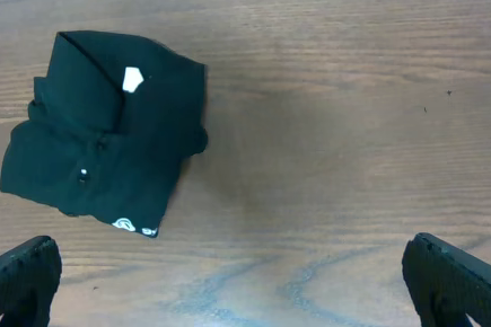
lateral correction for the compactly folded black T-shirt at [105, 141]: left
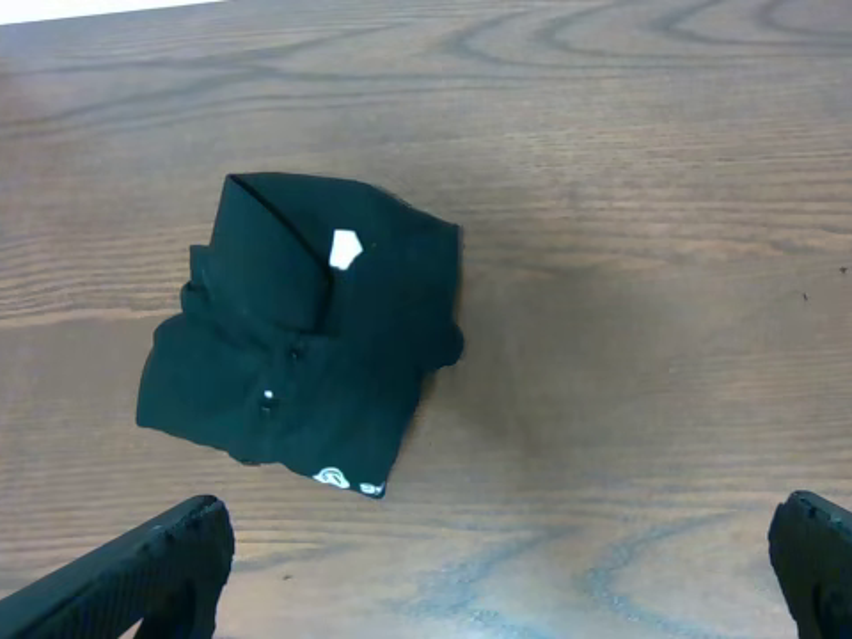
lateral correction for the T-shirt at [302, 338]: left
